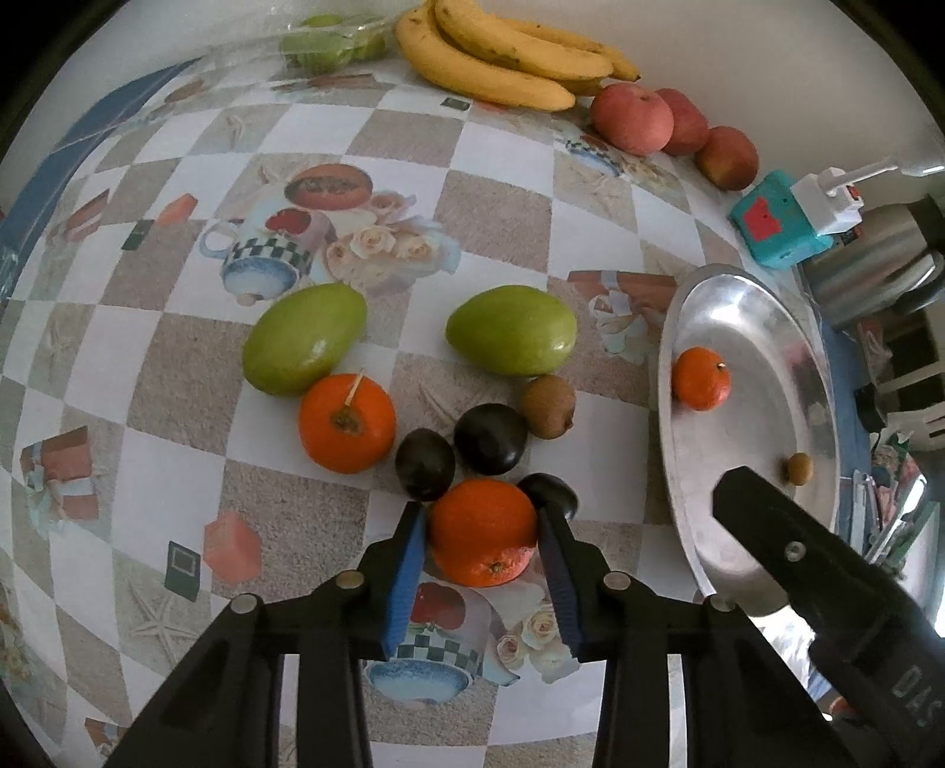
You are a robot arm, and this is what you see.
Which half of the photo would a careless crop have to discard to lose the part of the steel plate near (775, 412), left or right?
right

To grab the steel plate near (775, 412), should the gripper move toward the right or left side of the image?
right

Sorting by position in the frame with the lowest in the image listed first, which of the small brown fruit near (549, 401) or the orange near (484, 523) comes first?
the orange

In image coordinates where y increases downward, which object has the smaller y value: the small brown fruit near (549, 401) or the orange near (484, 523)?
the small brown fruit

